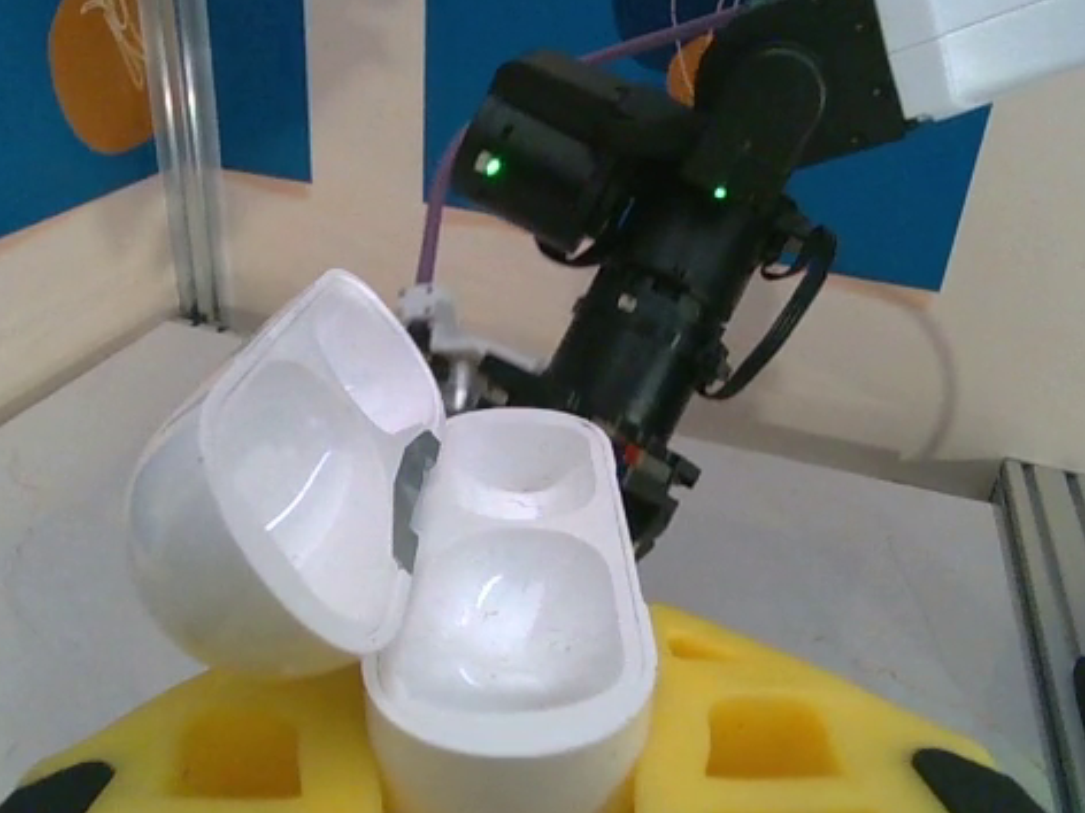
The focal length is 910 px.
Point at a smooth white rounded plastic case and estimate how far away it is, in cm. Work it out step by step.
Position in the image: (504, 641)
Opposite edges: (223, 370), (626, 776)
Size in the image = √((626 − 223)² + (776 − 370)²) = 572 px
True size ≈ 4.1 cm
Depth = focal length × true size / size in the image = 910 × 4.1 / 572 = 6.5 cm
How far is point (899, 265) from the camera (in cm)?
66.1
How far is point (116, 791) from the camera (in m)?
0.06
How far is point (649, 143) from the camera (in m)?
0.34
